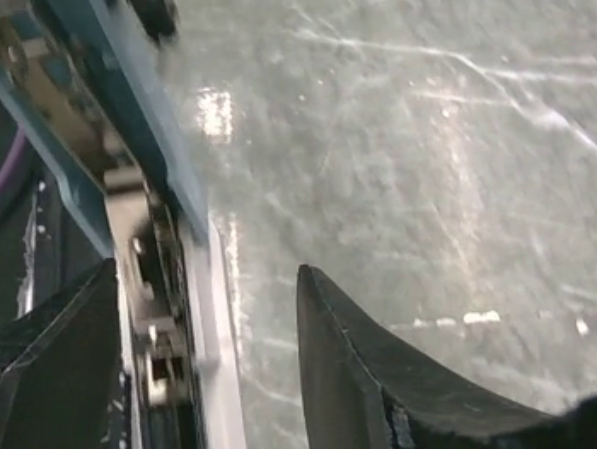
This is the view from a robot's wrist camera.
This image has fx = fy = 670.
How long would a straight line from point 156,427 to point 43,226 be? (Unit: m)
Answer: The distance is about 0.300 m.
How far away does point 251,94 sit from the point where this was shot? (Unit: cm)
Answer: About 43.7 cm from the camera.
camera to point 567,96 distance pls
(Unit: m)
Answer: Maybe 0.412 m.
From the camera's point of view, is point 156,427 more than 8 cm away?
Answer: Yes
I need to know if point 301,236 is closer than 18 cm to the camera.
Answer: No
